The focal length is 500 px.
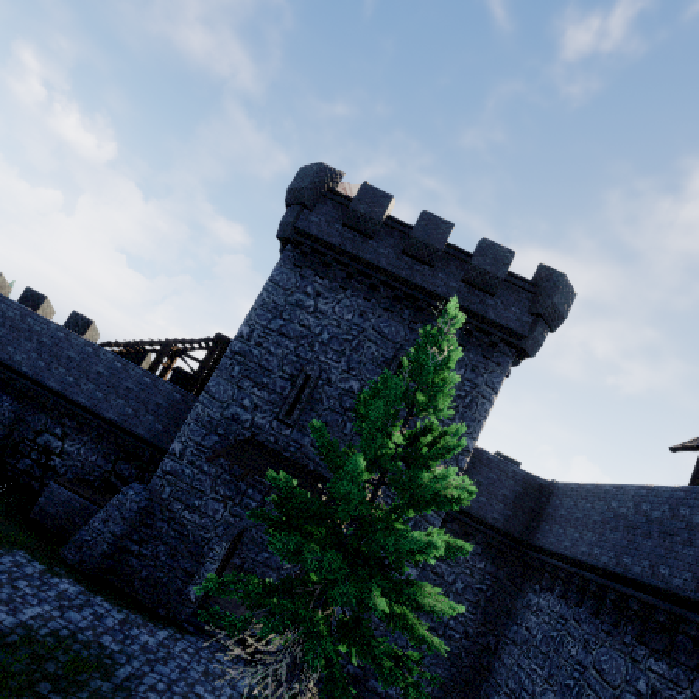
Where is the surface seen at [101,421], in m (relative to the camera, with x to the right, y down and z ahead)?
(-10.68, 3.09, 21.00)

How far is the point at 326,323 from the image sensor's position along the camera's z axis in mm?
19065

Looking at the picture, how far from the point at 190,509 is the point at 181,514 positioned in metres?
0.36

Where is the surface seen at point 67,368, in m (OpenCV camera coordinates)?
(-12.37, 0.82, 21.38)

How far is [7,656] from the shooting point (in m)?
9.92

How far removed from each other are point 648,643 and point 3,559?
55.2 feet

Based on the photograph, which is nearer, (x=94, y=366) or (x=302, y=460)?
(x=302, y=460)

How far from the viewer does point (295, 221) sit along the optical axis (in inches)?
767

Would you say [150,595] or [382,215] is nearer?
[150,595]

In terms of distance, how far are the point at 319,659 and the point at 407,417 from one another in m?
4.69

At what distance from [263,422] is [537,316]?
1086 cm

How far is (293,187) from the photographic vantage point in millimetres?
19981

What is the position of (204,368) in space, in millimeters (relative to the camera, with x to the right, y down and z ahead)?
(-6672, 865, 22595)

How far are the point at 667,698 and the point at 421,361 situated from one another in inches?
346

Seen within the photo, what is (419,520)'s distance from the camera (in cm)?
1740

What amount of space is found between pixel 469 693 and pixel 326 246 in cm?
1768

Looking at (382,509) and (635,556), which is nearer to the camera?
(382,509)

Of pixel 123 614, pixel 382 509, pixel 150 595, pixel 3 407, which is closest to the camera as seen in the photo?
pixel 382 509

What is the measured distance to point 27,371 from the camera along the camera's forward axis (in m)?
21.3

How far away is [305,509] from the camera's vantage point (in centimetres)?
994

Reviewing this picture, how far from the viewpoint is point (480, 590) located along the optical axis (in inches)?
773

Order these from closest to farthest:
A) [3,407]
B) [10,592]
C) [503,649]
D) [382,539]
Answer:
1. [382,539]
2. [10,592]
3. [503,649]
4. [3,407]

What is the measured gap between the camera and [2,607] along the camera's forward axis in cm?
1153
